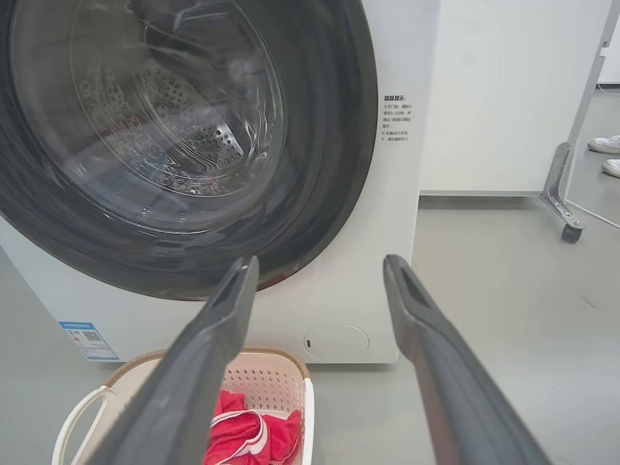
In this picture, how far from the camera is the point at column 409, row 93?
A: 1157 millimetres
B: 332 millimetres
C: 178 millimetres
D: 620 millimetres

B

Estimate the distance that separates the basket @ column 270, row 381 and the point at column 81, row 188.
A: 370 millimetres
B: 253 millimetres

A

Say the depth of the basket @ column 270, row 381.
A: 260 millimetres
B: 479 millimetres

B

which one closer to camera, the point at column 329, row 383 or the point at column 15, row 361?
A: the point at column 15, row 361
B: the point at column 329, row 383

B

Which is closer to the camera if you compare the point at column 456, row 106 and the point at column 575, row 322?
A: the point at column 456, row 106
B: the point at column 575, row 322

B

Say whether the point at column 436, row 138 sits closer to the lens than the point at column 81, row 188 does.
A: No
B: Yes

A

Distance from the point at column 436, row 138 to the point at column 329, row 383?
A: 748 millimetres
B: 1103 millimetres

A

